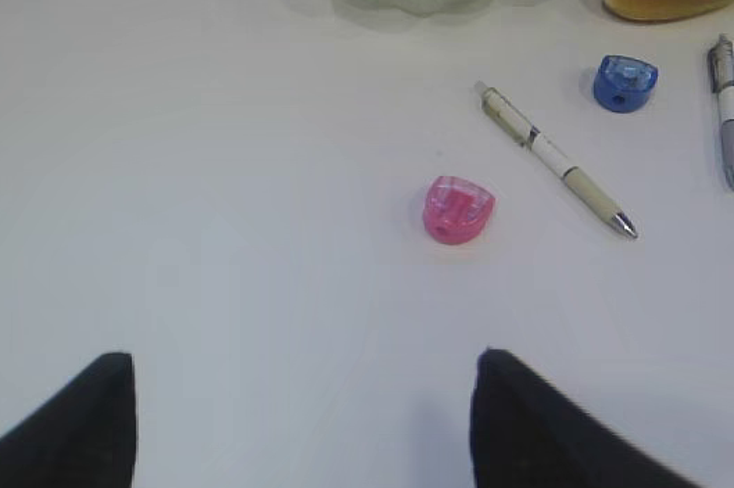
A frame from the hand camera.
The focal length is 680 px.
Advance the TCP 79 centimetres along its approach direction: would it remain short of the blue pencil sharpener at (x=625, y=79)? nope
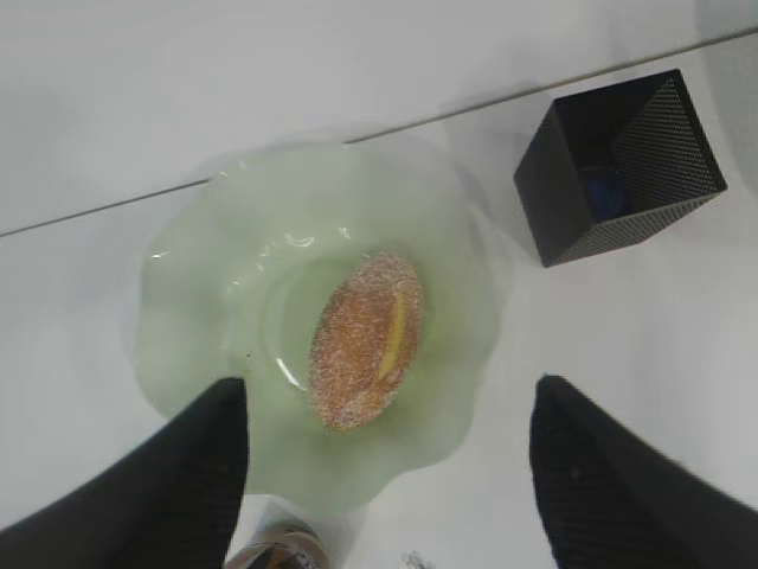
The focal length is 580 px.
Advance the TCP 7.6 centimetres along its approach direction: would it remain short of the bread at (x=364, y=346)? yep
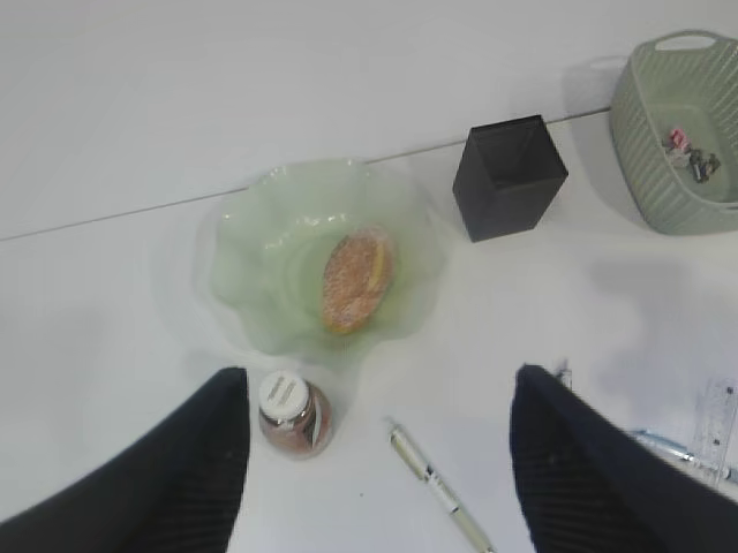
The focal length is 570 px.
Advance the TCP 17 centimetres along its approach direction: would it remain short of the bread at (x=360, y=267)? yep
